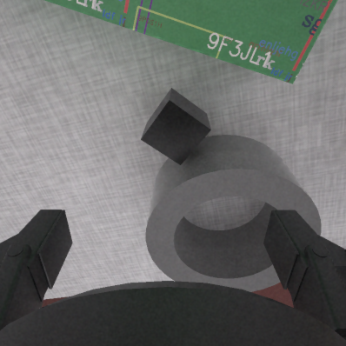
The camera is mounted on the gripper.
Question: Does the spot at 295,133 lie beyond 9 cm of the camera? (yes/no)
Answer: Yes

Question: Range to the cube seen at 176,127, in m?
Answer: Approximately 0.143 m.

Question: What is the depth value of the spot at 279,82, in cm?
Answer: The depth is 15.6 cm.

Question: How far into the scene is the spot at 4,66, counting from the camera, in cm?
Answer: Somewhere near 15.6 cm.

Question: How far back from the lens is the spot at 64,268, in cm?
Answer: Close to 26.5 cm.

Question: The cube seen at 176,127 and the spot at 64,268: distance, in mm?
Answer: My estimate is 211 mm.

